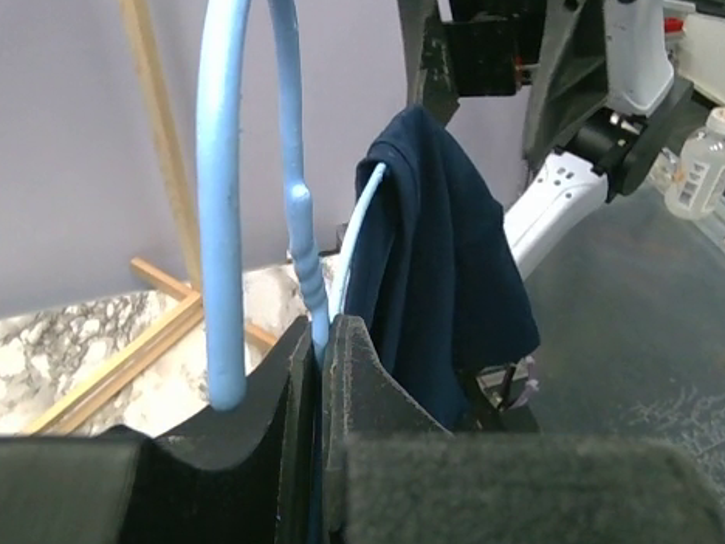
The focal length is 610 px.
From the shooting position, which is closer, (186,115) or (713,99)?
(186,115)

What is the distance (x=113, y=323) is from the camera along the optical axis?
76.5 cm

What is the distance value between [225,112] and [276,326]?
690 millimetres

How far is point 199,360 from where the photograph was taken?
0.720 meters

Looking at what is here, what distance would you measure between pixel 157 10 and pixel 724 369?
746mm

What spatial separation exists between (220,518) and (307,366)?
62mm

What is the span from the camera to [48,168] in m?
0.700

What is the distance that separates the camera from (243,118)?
0.727 m

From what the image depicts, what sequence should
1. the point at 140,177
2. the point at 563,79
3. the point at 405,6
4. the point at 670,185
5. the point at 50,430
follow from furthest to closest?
the point at 670,185 > the point at 140,177 > the point at 50,430 > the point at 405,6 > the point at 563,79

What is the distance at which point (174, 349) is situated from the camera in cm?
73.2

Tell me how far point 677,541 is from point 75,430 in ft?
2.349

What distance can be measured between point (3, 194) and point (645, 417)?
775mm

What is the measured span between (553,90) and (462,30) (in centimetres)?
7.9

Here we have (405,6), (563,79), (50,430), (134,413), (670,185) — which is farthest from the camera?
(670,185)

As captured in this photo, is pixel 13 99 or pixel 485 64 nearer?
pixel 485 64

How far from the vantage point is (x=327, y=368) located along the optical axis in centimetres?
10.8

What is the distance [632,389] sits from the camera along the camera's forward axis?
0.688 m

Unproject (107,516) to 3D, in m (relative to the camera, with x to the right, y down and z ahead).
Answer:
(-0.013, 0.012, 0.031)

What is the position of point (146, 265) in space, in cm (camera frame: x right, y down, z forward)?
(-28.9, -0.8, 80.6)

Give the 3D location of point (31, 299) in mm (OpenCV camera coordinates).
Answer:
(-451, 38, 818)

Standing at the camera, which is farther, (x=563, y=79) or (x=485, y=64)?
(x=485, y=64)

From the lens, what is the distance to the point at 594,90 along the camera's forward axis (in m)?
0.326

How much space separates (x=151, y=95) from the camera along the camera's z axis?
0.555m
